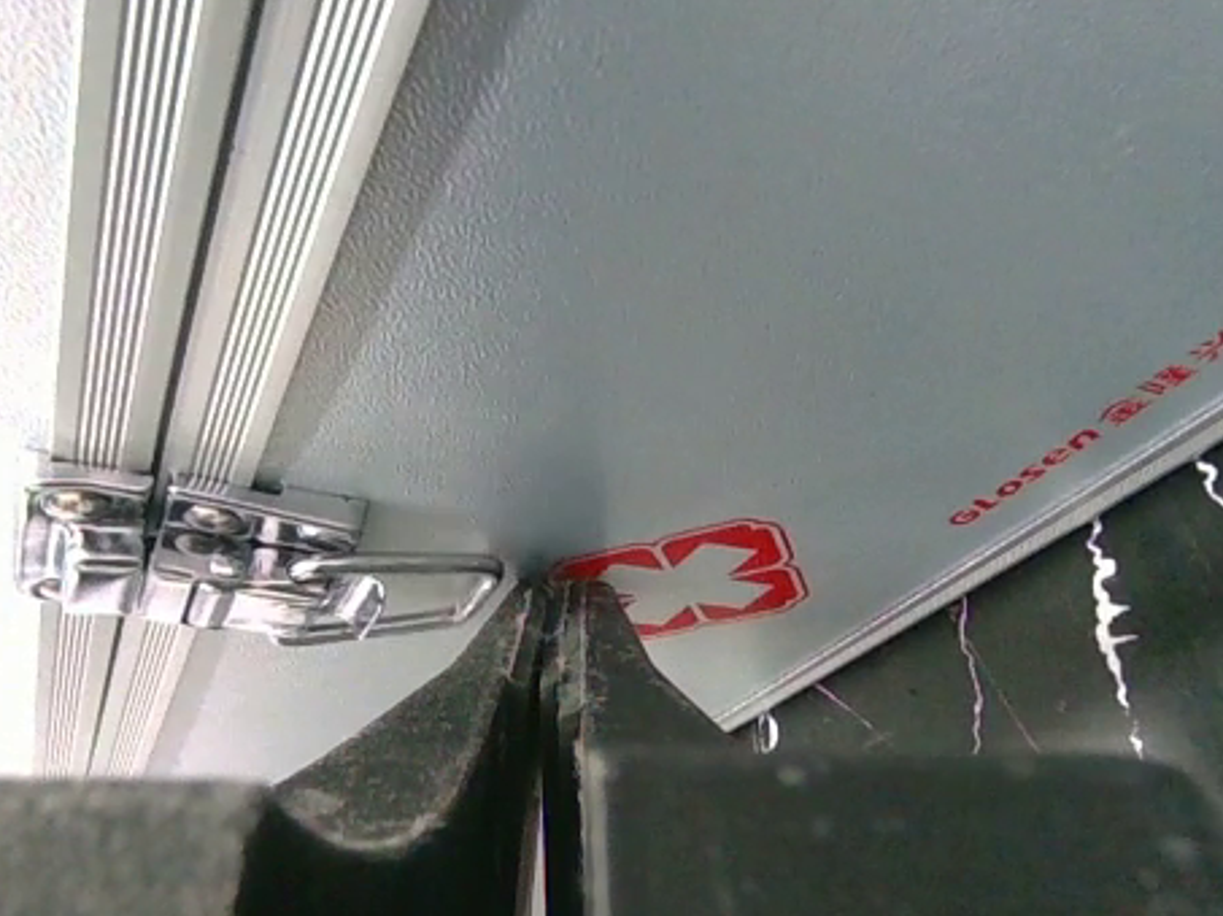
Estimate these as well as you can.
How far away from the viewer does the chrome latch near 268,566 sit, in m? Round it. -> Somewhere near 0.12 metres.
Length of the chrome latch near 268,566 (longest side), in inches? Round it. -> Roughly 2 inches.
